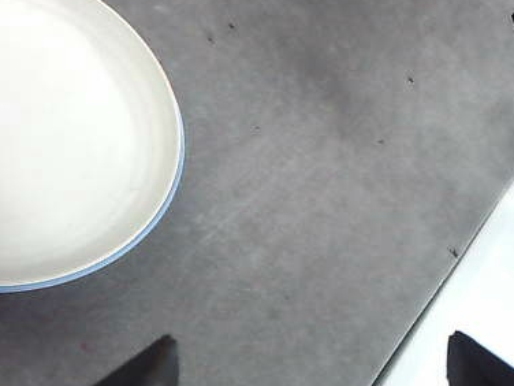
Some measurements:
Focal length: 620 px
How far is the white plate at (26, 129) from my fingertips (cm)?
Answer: 27.4 cm
